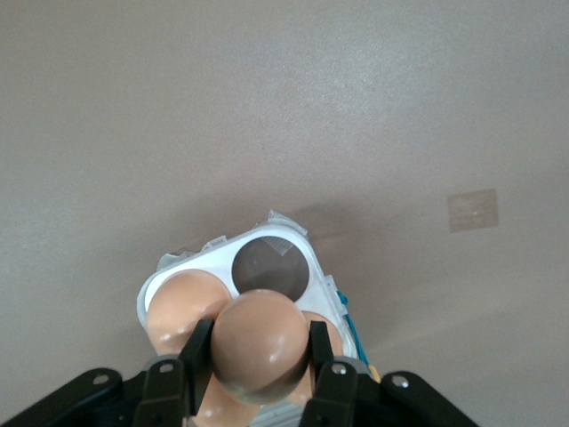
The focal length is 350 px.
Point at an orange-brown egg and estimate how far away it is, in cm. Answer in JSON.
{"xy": [192, 295], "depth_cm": 16.5}
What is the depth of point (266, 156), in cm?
20.7
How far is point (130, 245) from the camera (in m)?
0.218
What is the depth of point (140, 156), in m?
0.210
